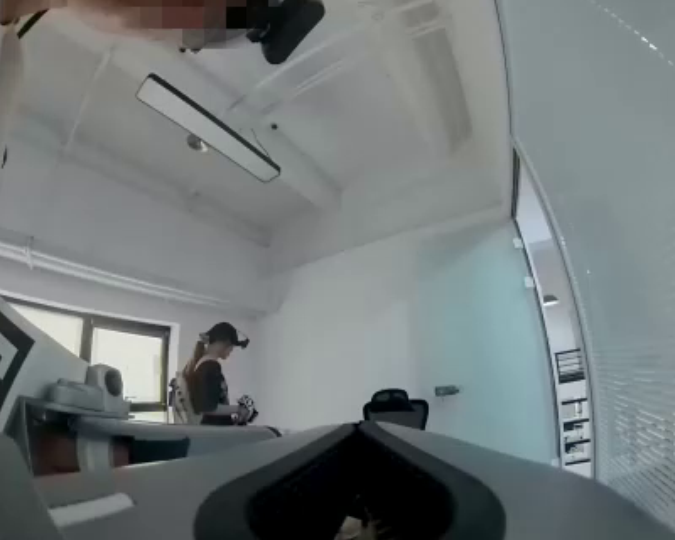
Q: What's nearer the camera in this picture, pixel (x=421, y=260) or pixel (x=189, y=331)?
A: pixel (x=421, y=260)
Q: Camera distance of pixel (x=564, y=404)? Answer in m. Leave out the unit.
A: 1.47
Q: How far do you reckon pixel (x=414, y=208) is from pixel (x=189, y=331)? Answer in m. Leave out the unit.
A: 2.86
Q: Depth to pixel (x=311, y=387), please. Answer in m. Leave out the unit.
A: 2.56
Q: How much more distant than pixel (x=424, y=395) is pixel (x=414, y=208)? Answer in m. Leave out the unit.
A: 0.65
